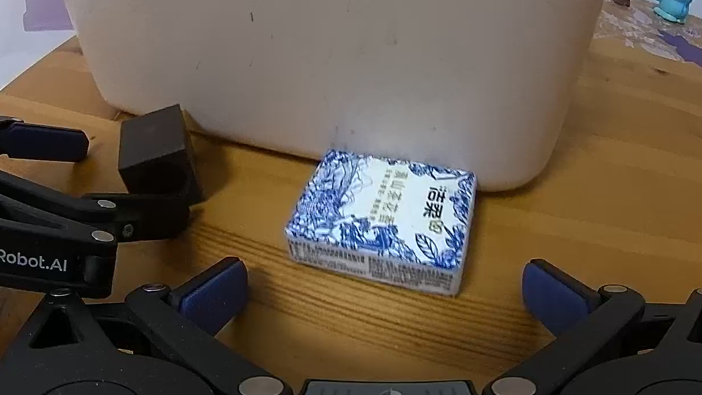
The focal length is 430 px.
[request] The blue cartoon tissue pack: how wide? Tell me briefly.
[reply] I'd estimate 63 mm.
[request] How far away from the viewer does the small dark block near (155, 146) sit? Tell me briefly.
[reply] 164 mm from the camera.
